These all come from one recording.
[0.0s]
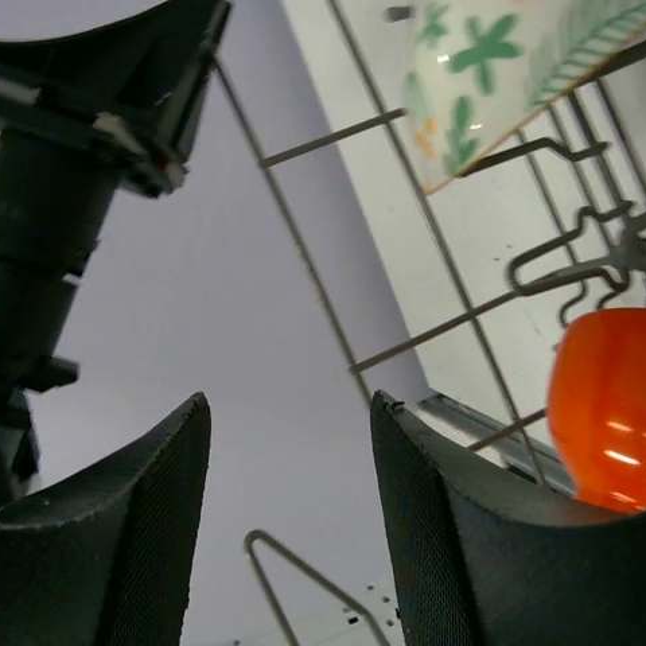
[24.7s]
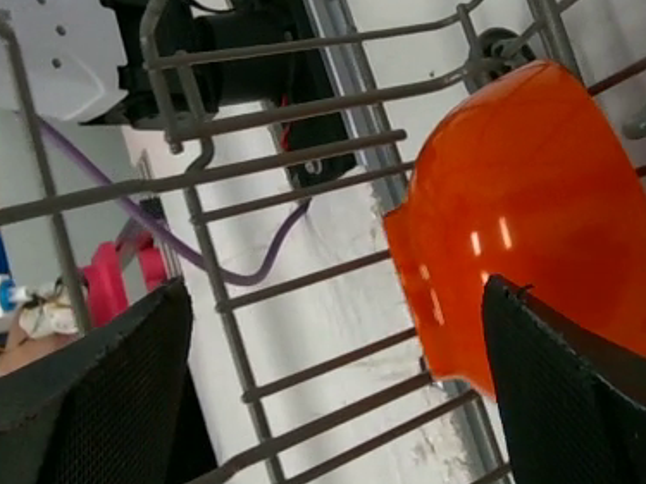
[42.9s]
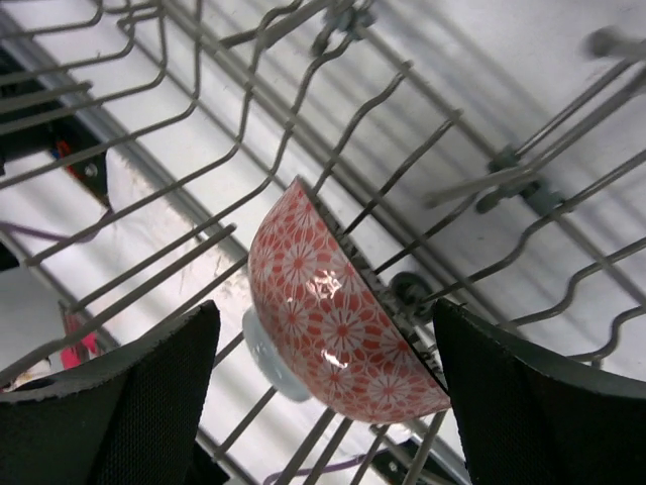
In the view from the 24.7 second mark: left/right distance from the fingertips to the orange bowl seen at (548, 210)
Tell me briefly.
About 4.8cm right.

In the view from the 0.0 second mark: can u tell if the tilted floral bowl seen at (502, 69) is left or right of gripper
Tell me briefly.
Going by the photo, right.

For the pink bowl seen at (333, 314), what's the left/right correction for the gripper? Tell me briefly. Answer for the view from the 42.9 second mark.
It's 0.2cm right.

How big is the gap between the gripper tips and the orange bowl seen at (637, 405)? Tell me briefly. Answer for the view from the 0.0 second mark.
Around 10.7cm to the orange bowl seen at (637, 405).

